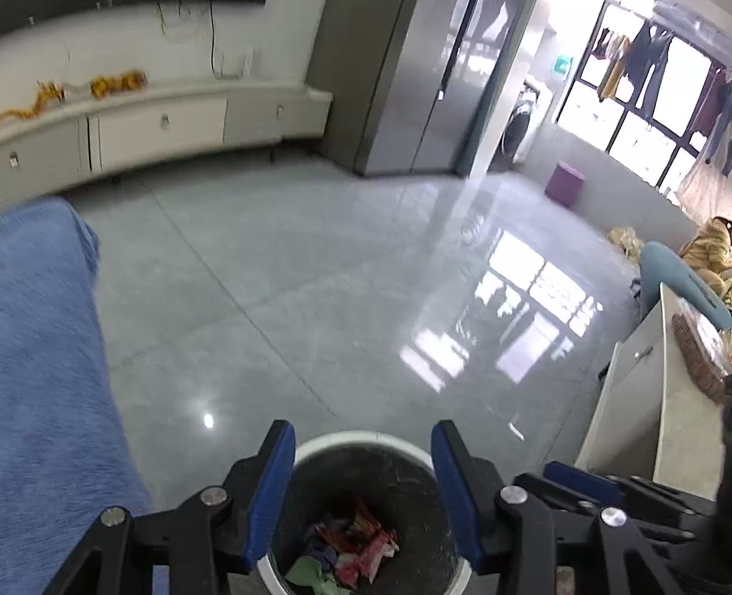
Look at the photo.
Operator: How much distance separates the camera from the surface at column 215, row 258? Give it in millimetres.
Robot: Relative to the camera, the surface at column 215, row 258 sits at a depth of 1009 millimetres.
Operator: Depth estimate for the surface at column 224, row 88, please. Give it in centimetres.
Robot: The distance between the lens and the surface at column 224, row 88 is 125.4 centimetres.
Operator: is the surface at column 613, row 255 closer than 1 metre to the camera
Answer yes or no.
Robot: No.
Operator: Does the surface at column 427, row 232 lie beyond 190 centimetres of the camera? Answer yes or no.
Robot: No.
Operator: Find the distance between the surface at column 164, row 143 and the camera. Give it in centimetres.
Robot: Looking through the camera, the surface at column 164, row 143 is about 120.1 centimetres away.
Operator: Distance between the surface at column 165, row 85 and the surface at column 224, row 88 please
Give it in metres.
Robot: The estimated distance from the surface at column 224, row 88 to the surface at column 165, row 85 is 0.307 metres.
